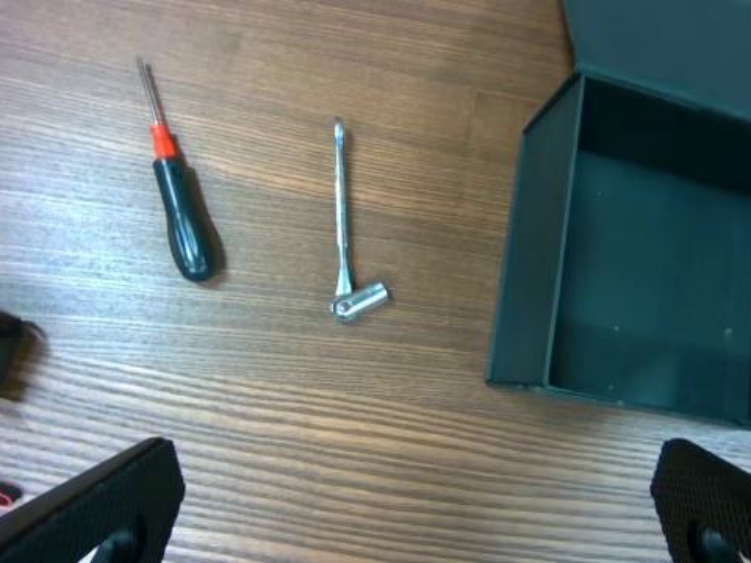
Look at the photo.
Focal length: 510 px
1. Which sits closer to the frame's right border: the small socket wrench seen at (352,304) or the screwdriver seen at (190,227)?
the small socket wrench
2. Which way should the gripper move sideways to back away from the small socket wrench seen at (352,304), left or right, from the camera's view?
right
